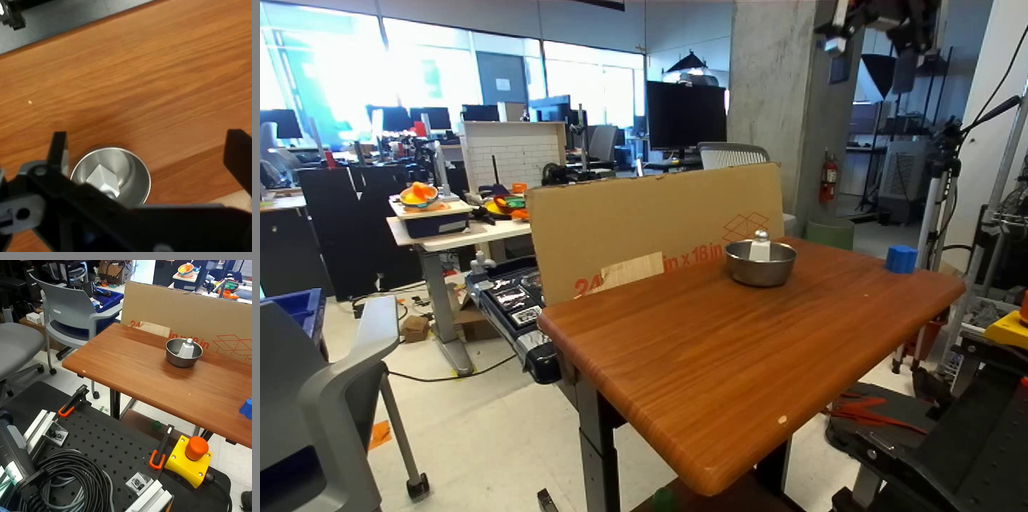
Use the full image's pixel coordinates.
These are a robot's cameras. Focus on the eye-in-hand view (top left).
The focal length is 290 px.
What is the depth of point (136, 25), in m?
0.418
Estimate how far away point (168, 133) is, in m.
0.461
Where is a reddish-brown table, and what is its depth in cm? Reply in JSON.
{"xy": [127, 70], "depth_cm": 43.2}
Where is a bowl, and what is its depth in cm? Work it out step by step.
Pixel: (136, 179)
Endpoints: (82, 157), (149, 189)
Size in the image = √((149 − 82)² + (189 − 157)²) = 74 px
Actual size ≈ 11.3 cm
Distance = focal length × actual size / size in the image = 290 × 11.3 / 74 = 44.3 cm
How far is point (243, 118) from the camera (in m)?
0.463
